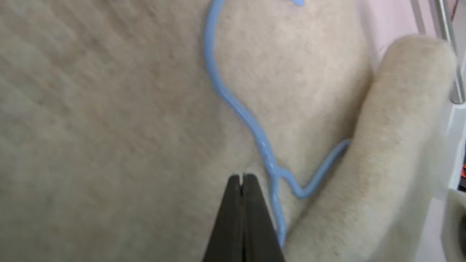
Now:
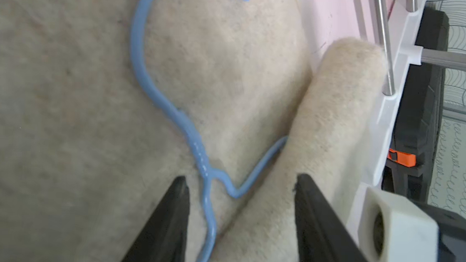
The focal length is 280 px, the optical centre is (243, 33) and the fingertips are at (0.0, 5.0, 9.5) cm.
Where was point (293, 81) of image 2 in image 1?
[355, 79]
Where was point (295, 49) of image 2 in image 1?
[355, 47]
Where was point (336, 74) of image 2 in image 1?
[401, 70]
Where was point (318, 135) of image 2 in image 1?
[388, 128]
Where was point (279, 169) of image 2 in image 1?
[349, 161]
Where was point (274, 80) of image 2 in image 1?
[336, 75]
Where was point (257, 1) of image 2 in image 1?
[318, 1]
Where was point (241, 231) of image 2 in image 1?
[316, 217]
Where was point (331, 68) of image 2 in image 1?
[395, 65]
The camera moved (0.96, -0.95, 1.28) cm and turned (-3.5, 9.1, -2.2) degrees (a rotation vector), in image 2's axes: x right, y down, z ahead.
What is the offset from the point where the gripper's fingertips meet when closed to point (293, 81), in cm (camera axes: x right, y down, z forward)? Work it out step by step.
In image 1: (355, 79)
Lens distortion: small
Without the rotation = (355, 79) rotated by (3.5, -9.1, 2.2) degrees = (304, 63)
Shift in y = 63 - 81 = -18 px
Pixels from centre = 63 - 33 = 30 px
Depth = (focal length * move down - pixels from centre * move ahead) / shift = (280 * (-0.95) - 30 * 1.28) / (-18) = (-266 - 38.4) / (-18) = -304.4 / (-18) = 16.9 cm
Right of the camera ≈ 3.0 cm
Down from the camera ≈ 2.7 cm
Offset = (right, down, depth) - fingertips = (3.0, 2.7, 16.9) - (0.0, 5.0, 9.5) = (3.0, -2.3, 7.4) cm
Between the fingers? no
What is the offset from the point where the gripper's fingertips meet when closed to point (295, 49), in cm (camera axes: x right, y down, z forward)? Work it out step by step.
In image 1: (355, 47)
Lens distortion: small
Without the rotation = (355, 47) rotated by (3.5, -9.1, 2.2) degrees = (306, 33)
Shift in y = 33 - 49 = -16 px
Pixels from centre = 33 - 33 = 0 px
Depth = (focal length * move down - pixels from centre * move ahead) / shift = (280 * (-0.95) - 0 * 1.28) / (-16) = (-266 - 0) / (-16) = -266 / (-16) = 16.6 cm
Right of the camera = (x - centre x) * depth / focal length = (295 - 243) * 16.6 / 280 = 3.1 cm
Down from the camera = (y - centre y) * depth / focal length = (49 - 33) * 16.6 / 280 = 0.9 cm
Offset = (right, down, depth) - fingertips = (3.1, 0.9, 16.6) - (0.0, 5.0, 9.5) = (3.1, -4.1, 7.1) cm
Between the fingers? no
